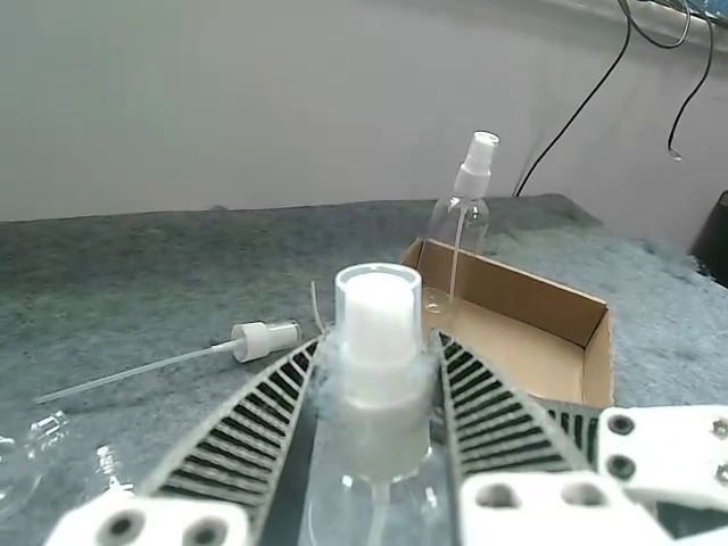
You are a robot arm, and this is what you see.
Operator: I'd like the distance from the camera to pixel (489, 204). (Unit: metres) Format: JSON
Robot: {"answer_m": 0.634}
Operator: I'd like the distance from the camera to pixel (505, 315). (Unit: metres) Format: JSON
Robot: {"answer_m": 0.424}
Operator: I'd like the distance from the camera to pixel (356, 140). (Unit: metres) Format: JSON
Robot: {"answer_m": 0.535}
Operator: I'd like the distance from the camera to pixel (501, 446). (Unit: metres) Format: JSON
Robot: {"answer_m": 0.085}
Operator: I'd like the distance from the camera to pixel (559, 276). (Unit: metres) Format: JSON
Robot: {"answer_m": 0.497}
Operator: I'd like the distance from the camera to pixel (527, 527). (Unit: metres) Format: JSON
Robot: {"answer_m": 0.067}
Operator: From the camera, how far is pixel (640, 224)? (Unit: metres) Format: JSON
Robot: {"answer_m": 0.911}
